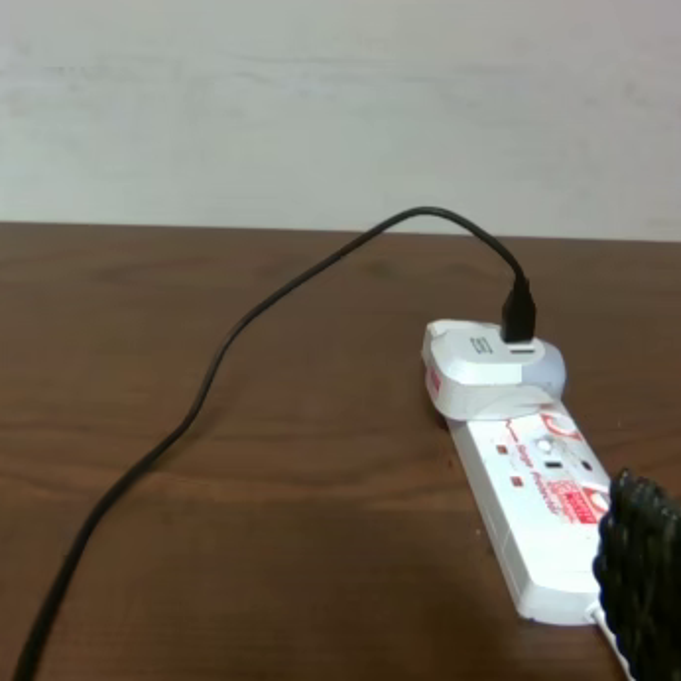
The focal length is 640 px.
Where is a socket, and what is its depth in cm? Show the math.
Location: (534, 487)
Edge pixels: (473, 322), (592, 622)
Apparent size = √((592 − 473)² + (622 − 322)²) = 323 px
Physical size ≈ 16.0 cm
Distance = focal length × physical size ÷ apparent size = 640 × 16.0 ÷ 323 = 31.7 cm
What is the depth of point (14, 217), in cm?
61.6
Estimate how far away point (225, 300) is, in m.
0.500
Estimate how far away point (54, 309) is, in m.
0.484
